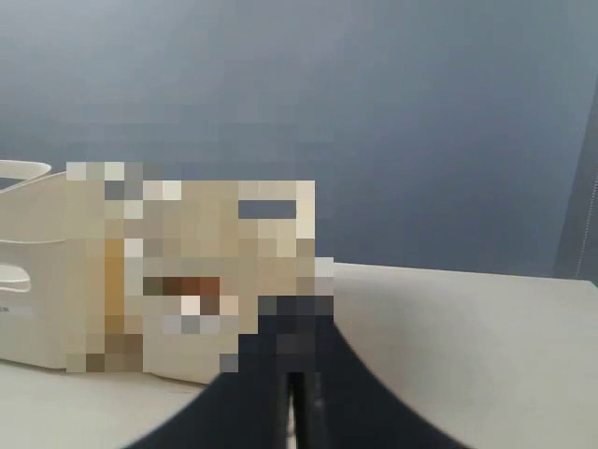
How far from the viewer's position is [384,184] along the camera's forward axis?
0.921 m

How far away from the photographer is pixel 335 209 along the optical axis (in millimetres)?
942

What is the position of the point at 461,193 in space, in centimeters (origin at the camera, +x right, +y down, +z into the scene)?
(32.4, -2.2, 91.7)

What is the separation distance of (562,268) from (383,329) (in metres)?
0.615

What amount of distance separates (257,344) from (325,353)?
0.044ft

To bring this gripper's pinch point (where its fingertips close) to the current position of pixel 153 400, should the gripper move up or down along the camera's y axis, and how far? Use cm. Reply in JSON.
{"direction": "down", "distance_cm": 14.5}

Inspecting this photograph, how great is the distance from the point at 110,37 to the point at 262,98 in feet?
0.995

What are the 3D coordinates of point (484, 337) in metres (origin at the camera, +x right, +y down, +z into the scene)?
(0.210, 0.149, 0.522)

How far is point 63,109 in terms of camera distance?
3.041ft

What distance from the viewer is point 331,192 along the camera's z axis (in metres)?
0.932

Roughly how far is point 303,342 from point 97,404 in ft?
1.301

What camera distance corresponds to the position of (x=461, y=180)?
0.909 m

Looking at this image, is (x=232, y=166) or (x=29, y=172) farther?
(x=232, y=166)

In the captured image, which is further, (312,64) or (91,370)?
(312,64)

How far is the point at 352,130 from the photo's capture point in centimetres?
89.3

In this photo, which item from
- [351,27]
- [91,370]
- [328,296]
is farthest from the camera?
[351,27]

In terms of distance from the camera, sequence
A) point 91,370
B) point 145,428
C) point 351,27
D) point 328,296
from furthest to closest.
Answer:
point 351,27 → point 328,296 → point 91,370 → point 145,428

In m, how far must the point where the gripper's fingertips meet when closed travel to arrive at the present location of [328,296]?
0.492

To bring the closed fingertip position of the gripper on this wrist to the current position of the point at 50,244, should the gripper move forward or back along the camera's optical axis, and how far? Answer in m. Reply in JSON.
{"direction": "forward", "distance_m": 0.280}

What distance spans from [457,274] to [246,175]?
18.00 inches

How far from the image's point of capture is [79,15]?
864mm

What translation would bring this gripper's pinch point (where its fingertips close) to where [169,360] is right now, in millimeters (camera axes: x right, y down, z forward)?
(-119, 114, 314)

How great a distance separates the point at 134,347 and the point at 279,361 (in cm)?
43.6

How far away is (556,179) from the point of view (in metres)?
0.899

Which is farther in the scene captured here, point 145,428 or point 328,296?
point 328,296

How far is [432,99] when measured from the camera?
0.866 m

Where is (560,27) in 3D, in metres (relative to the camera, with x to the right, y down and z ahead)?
(0.460, -0.309, 0.814)
